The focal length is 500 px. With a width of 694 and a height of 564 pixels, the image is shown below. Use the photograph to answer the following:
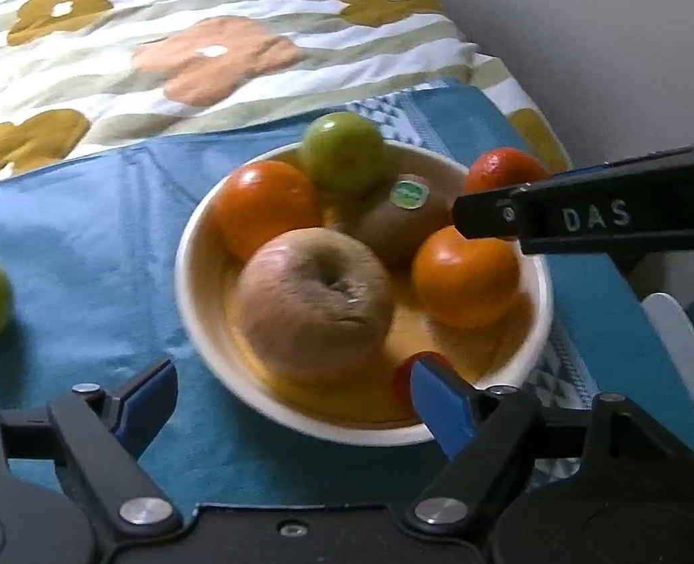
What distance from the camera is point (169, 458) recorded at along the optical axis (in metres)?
0.218

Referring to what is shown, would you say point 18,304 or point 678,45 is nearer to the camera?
point 18,304

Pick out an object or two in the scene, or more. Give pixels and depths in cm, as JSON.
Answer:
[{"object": "white bowl", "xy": [195, 318], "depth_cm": 22.8}, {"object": "kiwi", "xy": [403, 218], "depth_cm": 27.1}, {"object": "blue cloth", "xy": [88, 245], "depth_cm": 28.9}, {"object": "brown apple", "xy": [313, 302], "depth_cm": 20.1}, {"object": "green apple", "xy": [342, 151], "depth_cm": 27.3}]

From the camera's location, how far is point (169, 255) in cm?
29.1

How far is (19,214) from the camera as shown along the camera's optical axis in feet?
0.980

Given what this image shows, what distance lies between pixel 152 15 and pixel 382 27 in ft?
1.510

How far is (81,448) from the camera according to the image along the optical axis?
0.074m

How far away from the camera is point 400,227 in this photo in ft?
0.888

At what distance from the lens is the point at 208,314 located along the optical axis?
0.242 m

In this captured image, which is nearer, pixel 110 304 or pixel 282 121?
pixel 110 304

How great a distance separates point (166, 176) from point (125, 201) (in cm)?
3.6

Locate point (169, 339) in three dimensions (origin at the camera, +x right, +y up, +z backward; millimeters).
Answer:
(-94, -32, -255)

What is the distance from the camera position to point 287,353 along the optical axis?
202mm

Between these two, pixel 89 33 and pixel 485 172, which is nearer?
pixel 485 172

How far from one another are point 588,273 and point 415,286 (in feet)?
0.424

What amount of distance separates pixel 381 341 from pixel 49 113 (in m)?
0.701

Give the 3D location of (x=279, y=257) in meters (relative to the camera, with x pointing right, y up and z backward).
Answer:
(-0.029, 0.010, -0.211)

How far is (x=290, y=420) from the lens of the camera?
0.664 ft
